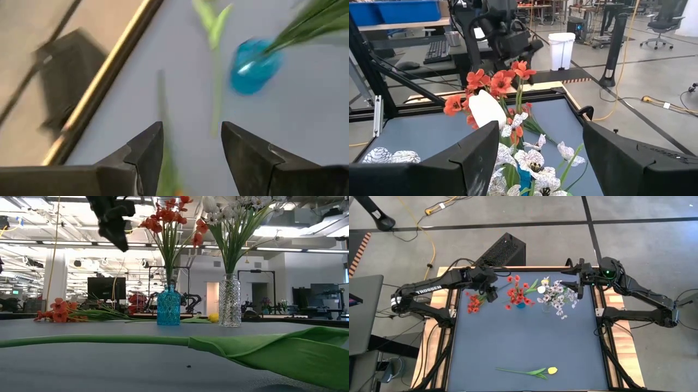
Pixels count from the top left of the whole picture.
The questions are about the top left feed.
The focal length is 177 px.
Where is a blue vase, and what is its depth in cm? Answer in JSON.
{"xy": [255, 64], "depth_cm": 23.1}
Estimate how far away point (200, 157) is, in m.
0.303
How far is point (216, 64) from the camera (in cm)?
33.8
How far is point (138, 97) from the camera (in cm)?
34.8
